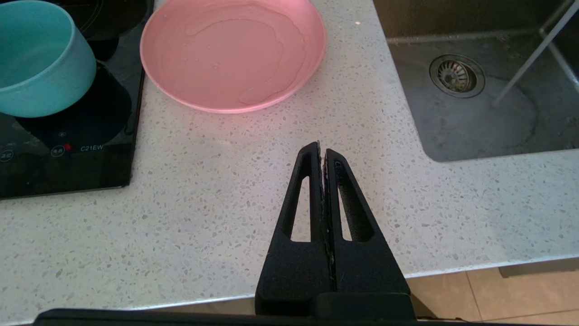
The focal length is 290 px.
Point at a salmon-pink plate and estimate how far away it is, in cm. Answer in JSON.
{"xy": [233, 52], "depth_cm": 35.2}
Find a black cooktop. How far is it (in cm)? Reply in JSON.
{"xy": [68, 149], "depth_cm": 29.1}
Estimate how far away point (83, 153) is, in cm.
29.0
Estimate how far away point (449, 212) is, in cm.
27.6
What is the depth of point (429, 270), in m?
0.25
